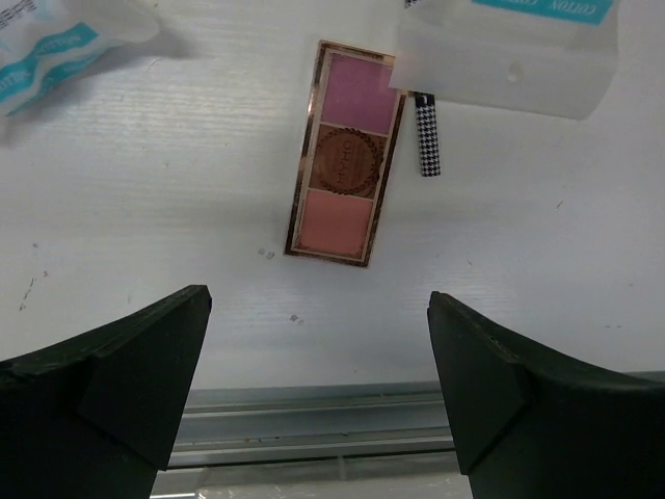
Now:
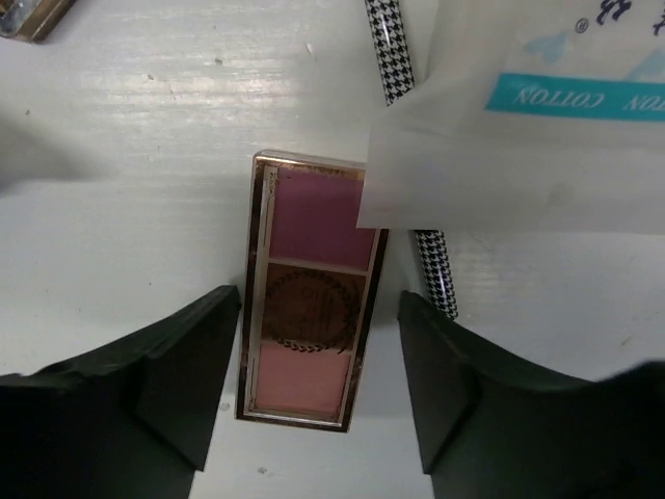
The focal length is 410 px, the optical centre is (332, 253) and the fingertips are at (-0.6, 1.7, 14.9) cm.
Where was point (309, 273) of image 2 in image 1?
[349, 131]
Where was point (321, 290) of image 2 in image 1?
[357, 143]
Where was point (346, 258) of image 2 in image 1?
[374, 122]
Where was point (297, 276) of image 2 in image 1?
[341, 131]
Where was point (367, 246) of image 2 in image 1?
[389, 114]
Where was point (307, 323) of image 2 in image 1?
[345, 170]
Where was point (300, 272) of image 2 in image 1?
[343, 129]
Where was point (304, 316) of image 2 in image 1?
[344, 164]
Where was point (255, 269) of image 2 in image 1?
[312, 126]
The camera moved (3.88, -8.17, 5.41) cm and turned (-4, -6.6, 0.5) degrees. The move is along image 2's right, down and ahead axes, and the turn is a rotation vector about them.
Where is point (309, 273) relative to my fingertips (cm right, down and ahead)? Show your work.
Same point in image 1: (349, 131)
Lens distortion: small
Corrected for the turn = (349, 131) rotated by (4, 6.6, -0.5) degrees = (397, 97)
Parallax in y = 97 - 273 = -176 px
Pixels from centre = 97 - 253 = -156 px
Depth = (focal length × move down - pixels from centre × move ahead) / parallax = (410 × (-8.17) - (-156) × 5.41) / (-176) = (-3349.7 - (-843.96)) / (-176) = -2505.74 / (-176) = 14.2 cm
Right of the camera = (x - centre x) × depth / focal length = (309 - 332) × 14.2 / 410 = -0.8 cm
Down from the camera = (y - centre y) × depth / focal length = (273 - 253) × 14.2 / 410 = 0.7 cm
From the fingertips = (right, down, depth) - fingertips = (-0.8, 0.7, 14.2) - (-0.6, 1.7, 14.9) = (-0.2, -1.0, -0.7) cm
Would the fingertips close on that exact spot? maybe
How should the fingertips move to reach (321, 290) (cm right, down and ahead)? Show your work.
Same point in image 1: (357, 143)
Lens distortion: small
Corrected for the turn = (357, 143) rotated by (4, 6.6, -0.5) degrees = (405, 109)
Parallax in y = 109 - 290 = -181 px
Pixels from centre = 109 - 253 = -144 px
Depth = (focal length × move down - pixels from centre × move ahead) / parallax = (410 × (-8.17) - (-144) × 5.41) / (-181) = (-3349.7 - (-779.04)) / (-181) = -2570.66 / (-181) = 14.2 cm
Right of the camera = (x - centre x) × depth / focal length = (321 - 332) × 14.2 / 410 = -0.4 cm
Down from the camera = (y - centre y) × depth / focal length = (290 - 253) × 14.2 / 410 = 1.3 cm
From the fingertips = (right, down, depth) - fingertips = (-0.4, 1.3, 14.2) - (-0.6, 1.7, 14.9) = (0.2, -0.4, -0.7) cm
Would the fingertips close on that exact spot? yes
